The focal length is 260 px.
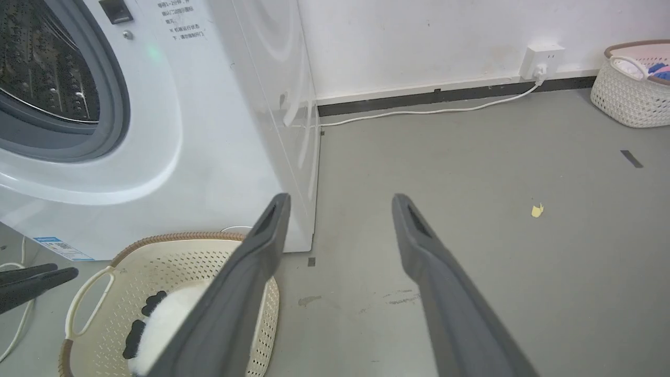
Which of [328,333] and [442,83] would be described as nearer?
[328,333]

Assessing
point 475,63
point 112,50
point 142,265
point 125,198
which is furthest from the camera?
point 475,63

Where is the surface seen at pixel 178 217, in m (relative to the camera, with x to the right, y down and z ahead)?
(-0.267, 0.058, 0.439)

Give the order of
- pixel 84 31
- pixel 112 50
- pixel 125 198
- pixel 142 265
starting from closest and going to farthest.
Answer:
pixel 84 31 → pixel 112 50 → pixel 125 198 → pixel 142 265

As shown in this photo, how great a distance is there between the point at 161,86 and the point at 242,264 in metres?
0.301

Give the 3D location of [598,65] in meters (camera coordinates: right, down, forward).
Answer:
(0.838, -0.372, 0.759)

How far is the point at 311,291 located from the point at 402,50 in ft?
2.250

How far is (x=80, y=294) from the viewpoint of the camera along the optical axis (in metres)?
0.378

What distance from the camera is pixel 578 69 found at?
769 millimetres

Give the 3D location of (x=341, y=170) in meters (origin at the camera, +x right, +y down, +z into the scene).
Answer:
(0.023, -0.038, 0.722)

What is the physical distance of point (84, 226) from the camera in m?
0.475

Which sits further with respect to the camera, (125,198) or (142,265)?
(142,265)

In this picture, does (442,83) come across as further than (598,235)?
Yes

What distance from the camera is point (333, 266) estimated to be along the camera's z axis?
0.535 meters

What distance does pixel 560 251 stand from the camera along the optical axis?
0.489 m

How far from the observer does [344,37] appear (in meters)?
0.709

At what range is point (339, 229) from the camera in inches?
23.39

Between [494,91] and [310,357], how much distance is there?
35.47 inches

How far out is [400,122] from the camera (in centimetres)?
82.2

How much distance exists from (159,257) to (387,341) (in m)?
0.447

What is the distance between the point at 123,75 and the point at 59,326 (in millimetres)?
618

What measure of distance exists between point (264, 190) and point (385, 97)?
0.591 meters

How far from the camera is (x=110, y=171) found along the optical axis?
0.388 m
